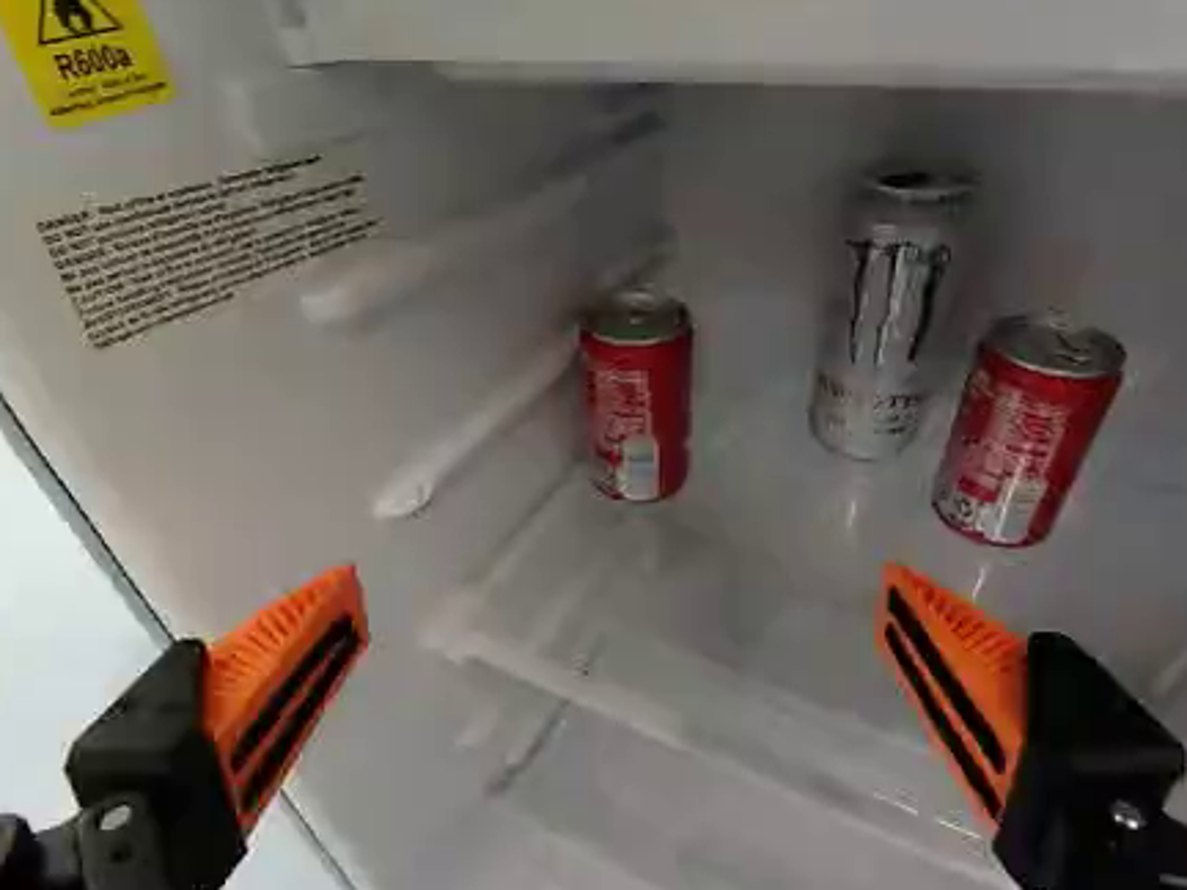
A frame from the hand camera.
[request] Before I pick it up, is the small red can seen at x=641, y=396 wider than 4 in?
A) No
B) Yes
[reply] A
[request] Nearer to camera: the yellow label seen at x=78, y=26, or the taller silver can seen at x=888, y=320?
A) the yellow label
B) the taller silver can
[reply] A
